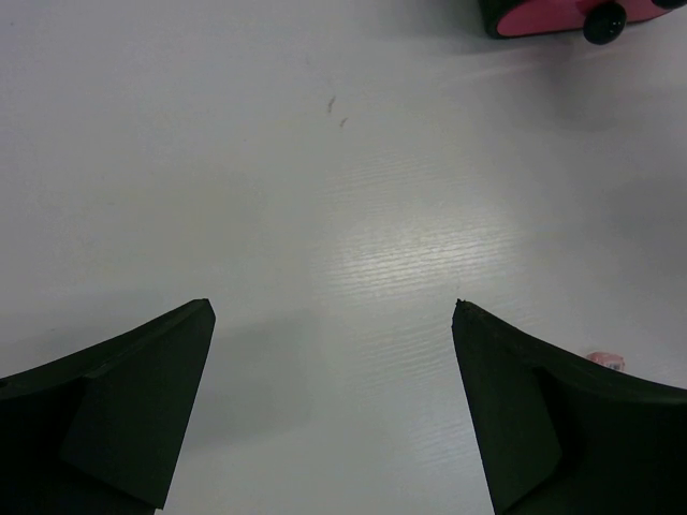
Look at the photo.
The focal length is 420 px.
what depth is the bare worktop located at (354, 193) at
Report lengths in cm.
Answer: 32.6 cm.
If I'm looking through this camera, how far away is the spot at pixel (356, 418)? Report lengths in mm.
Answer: 312 mm.
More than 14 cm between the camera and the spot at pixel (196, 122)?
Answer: Yes.
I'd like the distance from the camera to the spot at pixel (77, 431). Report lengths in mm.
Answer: 77 mm.
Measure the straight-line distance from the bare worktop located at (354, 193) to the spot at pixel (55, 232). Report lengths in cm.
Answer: 21.3 cm.
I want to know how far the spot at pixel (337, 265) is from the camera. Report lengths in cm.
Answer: 31.9 cm.
